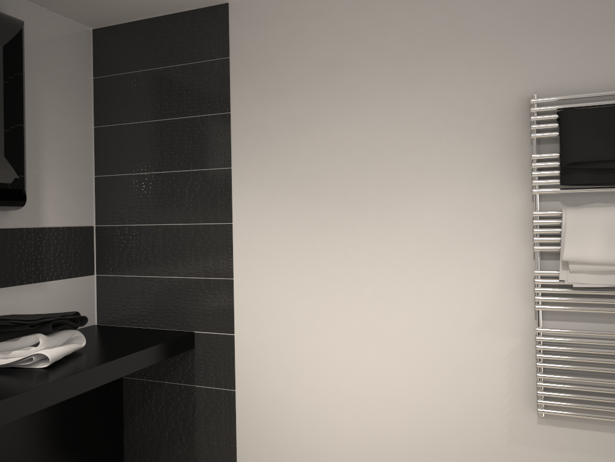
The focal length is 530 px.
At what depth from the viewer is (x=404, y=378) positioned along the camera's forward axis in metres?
2.36

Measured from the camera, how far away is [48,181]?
2.74 metres

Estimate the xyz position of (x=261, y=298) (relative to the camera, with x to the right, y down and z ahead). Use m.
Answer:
(-0.23, 0.42, 2.63)

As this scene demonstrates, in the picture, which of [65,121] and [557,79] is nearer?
[557,79]

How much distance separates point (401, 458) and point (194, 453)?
1.10 meters

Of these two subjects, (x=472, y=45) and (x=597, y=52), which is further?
(x=472, y=45)

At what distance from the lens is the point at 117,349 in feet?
7.93

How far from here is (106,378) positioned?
2.18 metres

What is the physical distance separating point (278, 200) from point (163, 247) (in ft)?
2.35

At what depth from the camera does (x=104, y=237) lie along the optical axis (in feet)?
9.83

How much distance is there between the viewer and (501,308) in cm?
221

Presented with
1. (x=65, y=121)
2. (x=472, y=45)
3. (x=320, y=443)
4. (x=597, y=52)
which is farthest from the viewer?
(x=65, y=121)

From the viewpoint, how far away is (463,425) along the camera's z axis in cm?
226

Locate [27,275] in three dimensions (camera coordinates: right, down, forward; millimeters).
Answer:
(-1371, 305, 2611)

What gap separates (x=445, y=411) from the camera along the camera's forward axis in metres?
2.29

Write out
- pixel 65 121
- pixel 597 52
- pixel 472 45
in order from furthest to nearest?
pixel 65 121
pixel 472 45
pixel 597 52

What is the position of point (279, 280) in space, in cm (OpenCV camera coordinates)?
(-14, 32, 259)

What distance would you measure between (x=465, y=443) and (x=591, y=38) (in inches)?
67.9

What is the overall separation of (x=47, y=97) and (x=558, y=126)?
95.7 inches

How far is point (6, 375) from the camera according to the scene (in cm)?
203

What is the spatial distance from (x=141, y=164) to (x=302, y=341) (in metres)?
1.30

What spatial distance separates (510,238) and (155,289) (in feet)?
5.95
